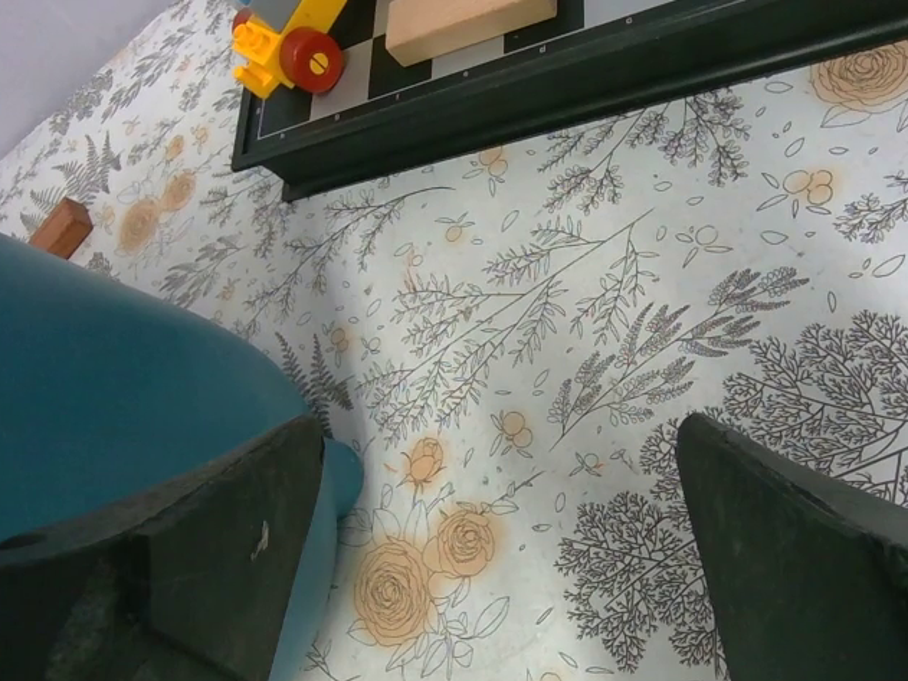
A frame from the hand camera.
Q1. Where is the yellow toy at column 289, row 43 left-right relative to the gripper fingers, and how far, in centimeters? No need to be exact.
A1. Just about 10 centimeters left.

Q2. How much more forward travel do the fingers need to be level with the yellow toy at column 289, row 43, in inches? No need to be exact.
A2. 8 inches or so.

